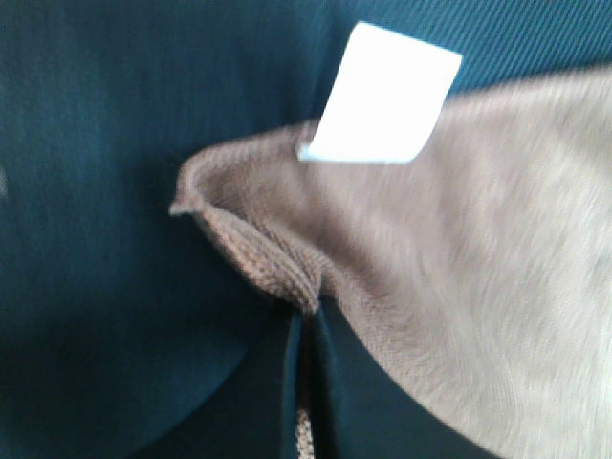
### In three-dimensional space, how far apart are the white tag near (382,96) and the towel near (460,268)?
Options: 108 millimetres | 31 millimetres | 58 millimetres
58 millimetres

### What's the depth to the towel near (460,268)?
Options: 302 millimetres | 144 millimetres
144 millimetres

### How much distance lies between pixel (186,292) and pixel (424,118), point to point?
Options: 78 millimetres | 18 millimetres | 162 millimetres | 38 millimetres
78 millimetres

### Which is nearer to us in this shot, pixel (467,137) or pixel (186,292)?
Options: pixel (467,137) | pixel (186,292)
pixel (186,292)

